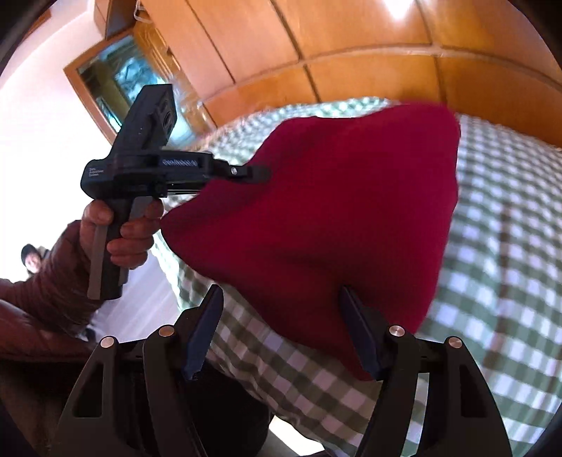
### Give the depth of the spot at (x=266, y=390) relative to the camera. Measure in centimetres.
14.5 cm

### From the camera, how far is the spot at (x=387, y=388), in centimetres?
4.6 cm

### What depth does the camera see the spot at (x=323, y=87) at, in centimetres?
54.0 cm

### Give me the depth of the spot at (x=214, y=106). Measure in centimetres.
97.7 cm

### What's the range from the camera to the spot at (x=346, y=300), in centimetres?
10.6 cm

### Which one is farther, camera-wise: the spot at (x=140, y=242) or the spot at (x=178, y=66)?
The spot at (x=178, y=66)

